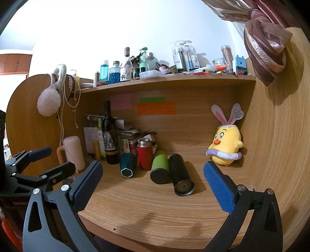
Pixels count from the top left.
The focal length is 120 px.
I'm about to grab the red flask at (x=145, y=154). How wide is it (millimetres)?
That'd be about 60 millimetres.
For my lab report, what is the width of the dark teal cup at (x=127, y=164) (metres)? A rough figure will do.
It's about 0.07 metres across.
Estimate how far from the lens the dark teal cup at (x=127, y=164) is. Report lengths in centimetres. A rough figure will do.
Looks like 42 centimetres.
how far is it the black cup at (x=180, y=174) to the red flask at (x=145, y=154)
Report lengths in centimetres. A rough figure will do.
I get 18 centimetres.
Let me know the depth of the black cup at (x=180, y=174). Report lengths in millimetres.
The depth is 330 millimetres.
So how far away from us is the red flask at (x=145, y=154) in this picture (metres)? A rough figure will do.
Maybe 0.46 metres.
